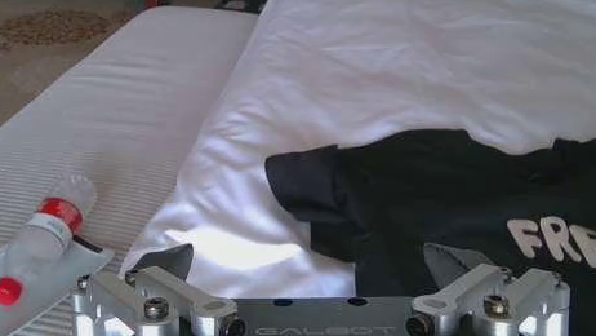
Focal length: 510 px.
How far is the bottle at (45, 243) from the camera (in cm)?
65.9
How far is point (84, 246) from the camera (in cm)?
71.5
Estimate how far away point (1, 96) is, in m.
2.04
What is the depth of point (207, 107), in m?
1.11
